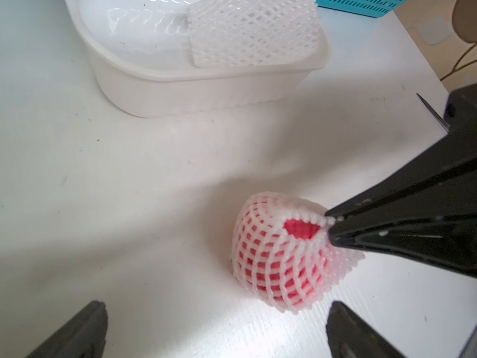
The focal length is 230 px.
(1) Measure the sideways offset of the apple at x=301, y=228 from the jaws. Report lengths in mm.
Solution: About 55 millimeters to the right.
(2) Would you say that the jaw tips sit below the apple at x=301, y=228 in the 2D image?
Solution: Yes.
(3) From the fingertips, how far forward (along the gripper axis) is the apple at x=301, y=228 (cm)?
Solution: 5.8 centimeters in the pointing direction.
